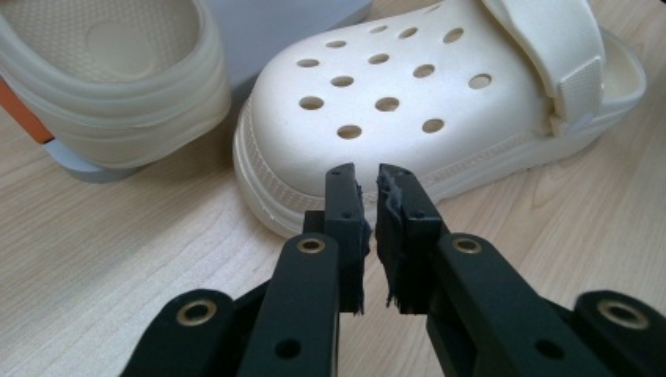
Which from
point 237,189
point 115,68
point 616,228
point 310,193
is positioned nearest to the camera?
point 310,193

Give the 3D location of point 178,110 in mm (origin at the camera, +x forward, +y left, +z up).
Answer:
(137, 63, 32)

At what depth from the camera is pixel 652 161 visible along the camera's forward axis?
257 millimetres

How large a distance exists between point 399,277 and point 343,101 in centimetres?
8.3

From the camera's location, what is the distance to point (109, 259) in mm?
156

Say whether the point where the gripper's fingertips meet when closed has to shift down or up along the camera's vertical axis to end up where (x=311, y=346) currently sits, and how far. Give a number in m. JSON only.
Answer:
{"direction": "down", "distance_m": 0.021}

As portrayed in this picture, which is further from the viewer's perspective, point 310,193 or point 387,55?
point 387,55

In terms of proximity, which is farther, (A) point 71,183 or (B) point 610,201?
(B) point 610,201

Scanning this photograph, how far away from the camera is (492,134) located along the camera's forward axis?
6.11 inches

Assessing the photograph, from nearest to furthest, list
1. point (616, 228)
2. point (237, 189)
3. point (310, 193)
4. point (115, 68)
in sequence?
1. point (310, 193)
2. point (115, 68)
3. point (237, 189)
4. point (616, 228)

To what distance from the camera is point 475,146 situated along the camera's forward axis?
154 mm

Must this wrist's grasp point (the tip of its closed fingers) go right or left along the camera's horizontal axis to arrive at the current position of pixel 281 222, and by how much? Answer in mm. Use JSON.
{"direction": "left", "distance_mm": 33}

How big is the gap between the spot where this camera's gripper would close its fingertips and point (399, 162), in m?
0.024

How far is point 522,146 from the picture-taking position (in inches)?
6.86

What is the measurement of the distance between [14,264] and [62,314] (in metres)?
0.032

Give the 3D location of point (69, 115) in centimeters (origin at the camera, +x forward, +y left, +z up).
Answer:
(12.7, 9.9, 2.8)

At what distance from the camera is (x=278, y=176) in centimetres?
12.8

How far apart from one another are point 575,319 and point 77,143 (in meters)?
0.175

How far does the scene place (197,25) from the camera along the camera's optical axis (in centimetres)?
14.4

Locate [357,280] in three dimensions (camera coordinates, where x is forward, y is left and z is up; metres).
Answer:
(0.081, -0.006, -0.022)

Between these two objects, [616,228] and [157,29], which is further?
[616,228]

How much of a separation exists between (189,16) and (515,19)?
14.0 centimetres

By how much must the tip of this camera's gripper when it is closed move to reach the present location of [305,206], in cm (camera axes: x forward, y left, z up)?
(2.4, 2.1, -0.5)

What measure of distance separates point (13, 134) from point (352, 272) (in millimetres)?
196

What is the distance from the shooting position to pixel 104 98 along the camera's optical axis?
122mm

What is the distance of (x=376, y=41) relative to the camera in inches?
6.26
